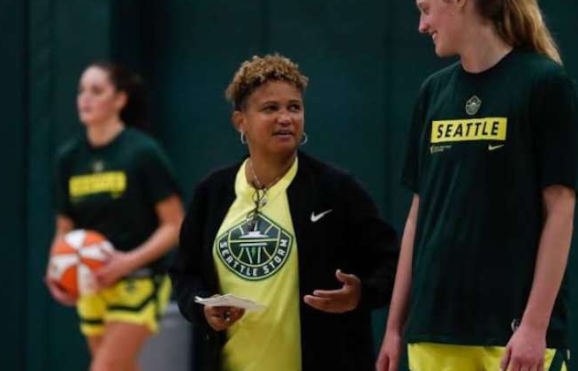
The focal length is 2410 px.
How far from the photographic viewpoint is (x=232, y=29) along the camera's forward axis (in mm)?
14296

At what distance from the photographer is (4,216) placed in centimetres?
1539

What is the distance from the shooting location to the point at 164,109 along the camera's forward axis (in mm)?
14931

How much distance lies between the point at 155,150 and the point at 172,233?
0.53 meters

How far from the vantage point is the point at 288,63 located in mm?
7816

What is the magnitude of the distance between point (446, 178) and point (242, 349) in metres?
1.27

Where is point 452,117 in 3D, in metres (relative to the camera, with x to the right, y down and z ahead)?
(0.45, -0.19, 6.57)

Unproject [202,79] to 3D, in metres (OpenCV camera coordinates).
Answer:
(-0.52, -0.64, 14.61)

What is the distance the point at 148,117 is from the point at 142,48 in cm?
126

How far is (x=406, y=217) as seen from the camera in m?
12.9

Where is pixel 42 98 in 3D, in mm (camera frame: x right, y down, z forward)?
(-1535, -543, 15050)

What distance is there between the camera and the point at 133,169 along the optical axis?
42.5 feet

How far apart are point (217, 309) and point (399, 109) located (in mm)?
5925

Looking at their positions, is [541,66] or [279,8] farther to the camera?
[279,8]

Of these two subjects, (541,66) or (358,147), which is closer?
(541,66)

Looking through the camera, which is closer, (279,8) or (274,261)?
(274,261)

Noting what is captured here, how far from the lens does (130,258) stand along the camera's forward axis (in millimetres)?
12487

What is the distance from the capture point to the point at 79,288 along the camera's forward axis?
1249 centimetres

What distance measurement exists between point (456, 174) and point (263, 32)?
7.68 m

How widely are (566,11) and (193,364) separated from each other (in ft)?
12.4

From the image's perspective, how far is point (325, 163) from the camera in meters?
7.89
